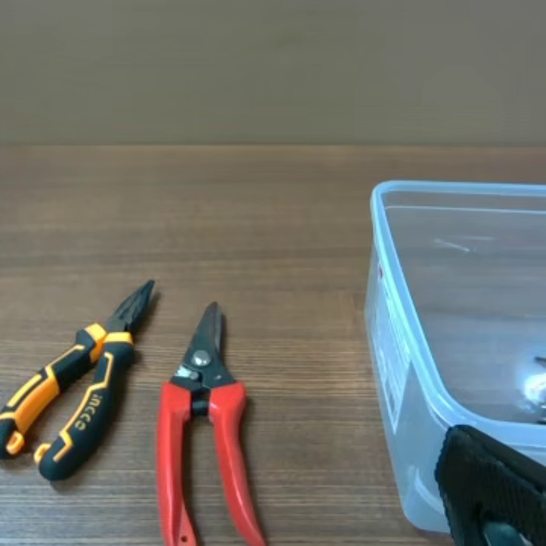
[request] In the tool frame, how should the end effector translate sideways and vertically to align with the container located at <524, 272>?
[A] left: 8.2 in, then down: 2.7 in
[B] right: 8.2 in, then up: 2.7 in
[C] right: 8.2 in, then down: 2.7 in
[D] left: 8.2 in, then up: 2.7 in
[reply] C
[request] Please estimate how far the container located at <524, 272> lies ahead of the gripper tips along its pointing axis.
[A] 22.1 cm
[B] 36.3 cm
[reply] A
